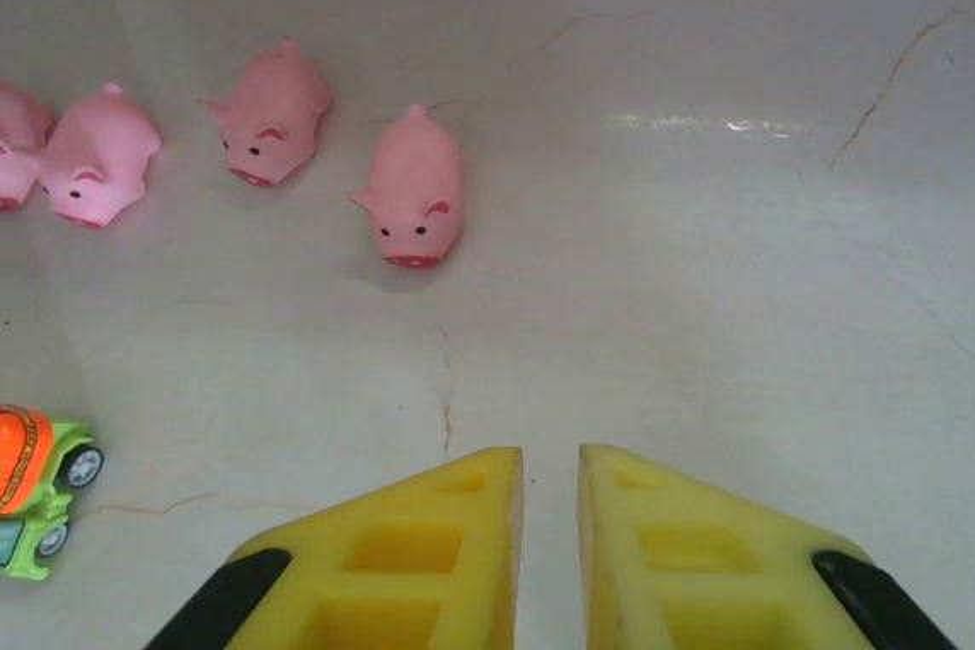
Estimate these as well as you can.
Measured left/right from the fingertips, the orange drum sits 151 millimeters left.
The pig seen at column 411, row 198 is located 124 millimeters from the end effector's fingertips.
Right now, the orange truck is 183 millimeters from the gripper tips.
